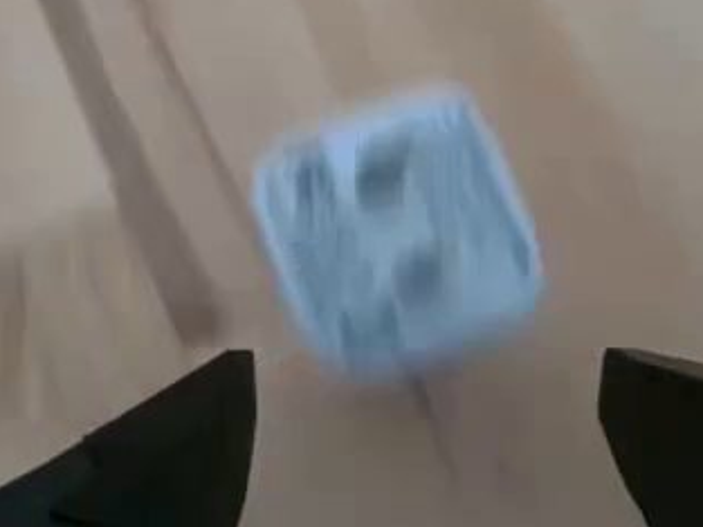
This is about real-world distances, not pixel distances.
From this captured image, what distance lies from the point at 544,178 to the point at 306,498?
72mm

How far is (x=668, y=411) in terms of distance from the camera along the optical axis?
0.08m

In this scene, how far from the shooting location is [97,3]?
14.4cm

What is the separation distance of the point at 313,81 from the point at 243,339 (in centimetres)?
5.1

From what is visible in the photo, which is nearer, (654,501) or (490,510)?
(654,501)

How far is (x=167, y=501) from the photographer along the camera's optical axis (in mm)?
69

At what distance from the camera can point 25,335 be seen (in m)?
0.13

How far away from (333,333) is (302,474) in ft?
0.10

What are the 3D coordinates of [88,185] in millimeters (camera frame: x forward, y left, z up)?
(136, 49, 15)

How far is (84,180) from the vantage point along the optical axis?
13.6 centimetres

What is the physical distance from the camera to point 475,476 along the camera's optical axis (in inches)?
4.91

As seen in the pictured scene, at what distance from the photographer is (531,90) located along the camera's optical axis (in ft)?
0.46

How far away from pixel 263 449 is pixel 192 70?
0.07 m

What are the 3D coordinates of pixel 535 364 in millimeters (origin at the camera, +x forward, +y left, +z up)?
(128, -33, -18)

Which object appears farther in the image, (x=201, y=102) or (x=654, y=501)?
(x=201, y=102)

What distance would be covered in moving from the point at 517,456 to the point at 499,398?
10mm

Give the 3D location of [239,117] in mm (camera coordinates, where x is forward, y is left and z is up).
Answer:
(138, 21, 28)

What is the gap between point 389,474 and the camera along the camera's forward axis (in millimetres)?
125

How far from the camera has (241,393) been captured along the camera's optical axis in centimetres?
9.2

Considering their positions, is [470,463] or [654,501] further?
[470,463]
